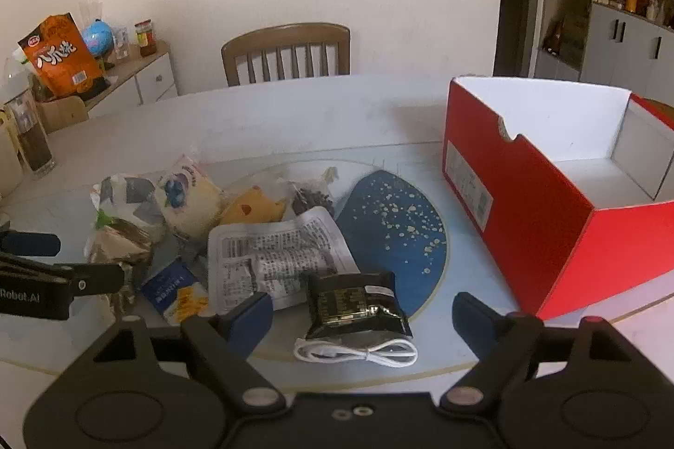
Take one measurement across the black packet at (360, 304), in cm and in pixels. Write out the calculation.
Actual size ≈ 5.8 cm
Edges: (309, 307), (398, 303)
Size in the image = √((398 − 309)² + (307 − 303)²) = 89 px
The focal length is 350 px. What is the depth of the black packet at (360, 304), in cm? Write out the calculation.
Depth = focal length × actual size / size in the image = 350 × 5.8 / 89 = 22.8 cm
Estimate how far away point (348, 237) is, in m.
0.300
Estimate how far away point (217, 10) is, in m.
1.011
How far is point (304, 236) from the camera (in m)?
0.258
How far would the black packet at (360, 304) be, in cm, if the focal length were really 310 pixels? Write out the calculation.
Depth = focal length × actual size / size in the image = 310 × 5.8 / 89 = 20.2 cm
